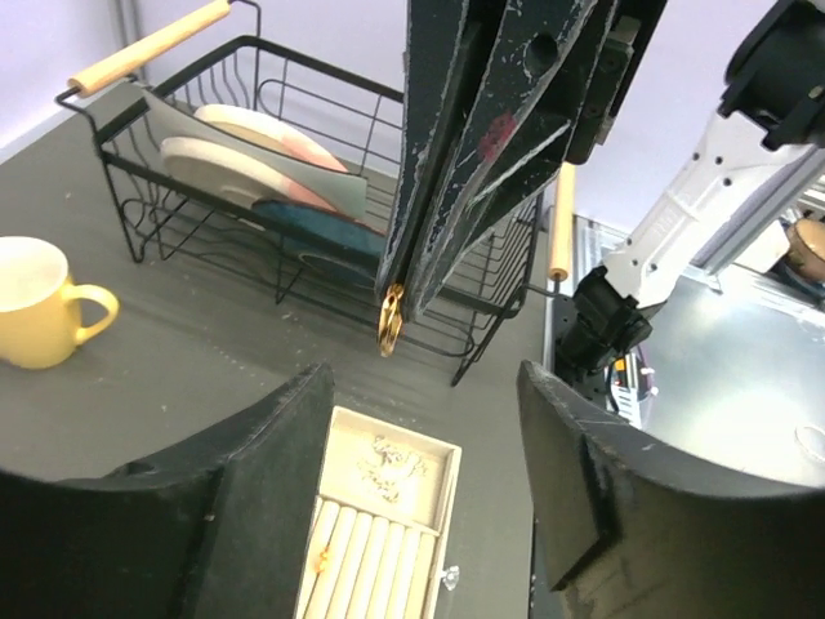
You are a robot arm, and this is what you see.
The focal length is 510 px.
[request] Please determine the vector pointing from the gripper's fingertips to the yellow mug, with components in meters along the camera axes (x right, y up, z backward).
[reply] (-0.302, 0.024, -0.245)
